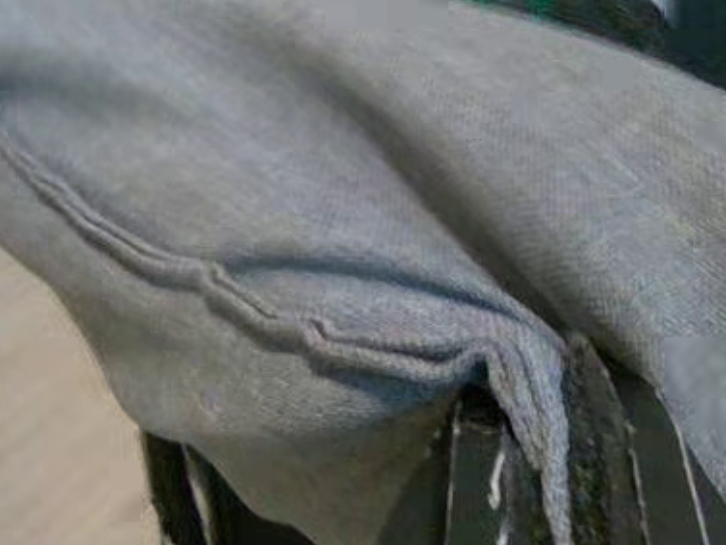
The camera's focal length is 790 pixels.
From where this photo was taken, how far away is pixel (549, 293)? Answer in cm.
Roughly 10.4 centimetres
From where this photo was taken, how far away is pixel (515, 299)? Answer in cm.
Roughly 10.8 centimetres
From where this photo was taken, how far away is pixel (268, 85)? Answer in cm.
Roughly 15.8 centimetres
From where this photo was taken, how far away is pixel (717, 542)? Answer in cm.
Roughly 7.0 centimetres
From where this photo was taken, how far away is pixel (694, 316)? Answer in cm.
Roughly 9.8 centimetres
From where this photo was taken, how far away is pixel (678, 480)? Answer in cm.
Roughly 7.5 centimetres
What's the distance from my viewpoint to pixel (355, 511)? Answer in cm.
Roughly 11.2 centimetres
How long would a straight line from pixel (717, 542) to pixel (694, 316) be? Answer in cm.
Roughly 3.6 centimetres
